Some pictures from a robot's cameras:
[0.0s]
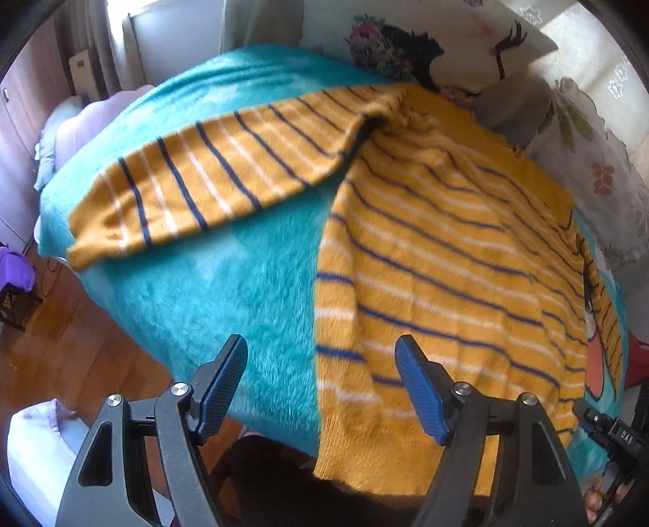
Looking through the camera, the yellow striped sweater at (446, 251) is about 0.194 meters away.
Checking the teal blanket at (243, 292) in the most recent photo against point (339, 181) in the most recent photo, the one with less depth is the teal blanket at (243, 292) in the most recent photo.
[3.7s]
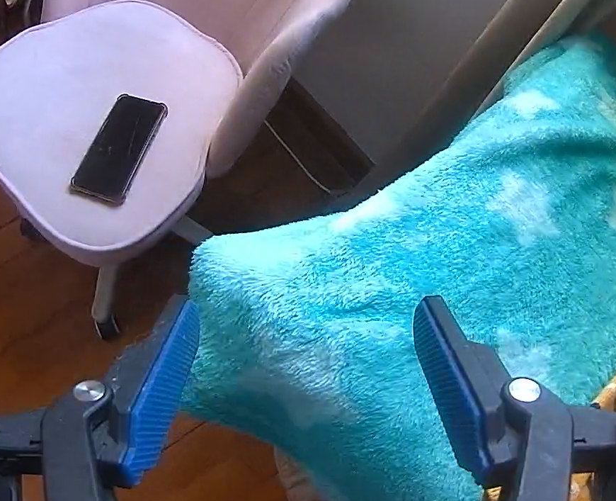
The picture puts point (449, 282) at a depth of 0.214 meters.
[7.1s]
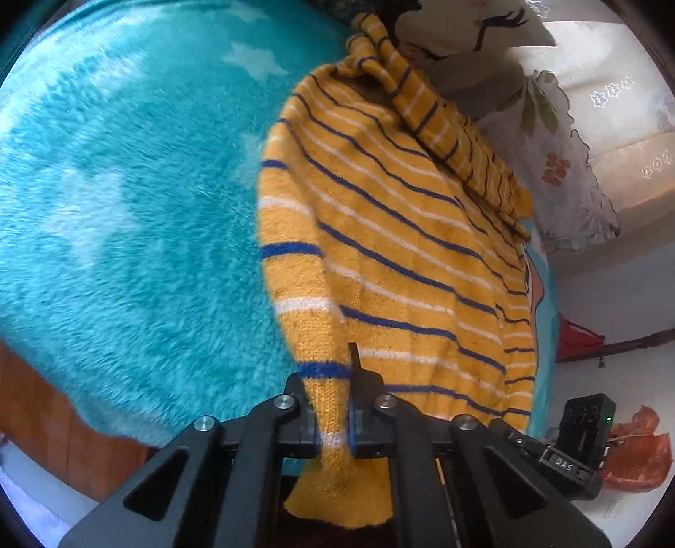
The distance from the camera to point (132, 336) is 0.084 meters.
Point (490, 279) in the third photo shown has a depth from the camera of 0.201 meters.
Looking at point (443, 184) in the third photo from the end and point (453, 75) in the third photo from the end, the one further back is point (453, 75) in the third photo from the end.
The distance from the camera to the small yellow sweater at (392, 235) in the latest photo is 0.175 meters.
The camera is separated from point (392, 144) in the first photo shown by 0.234 meters.
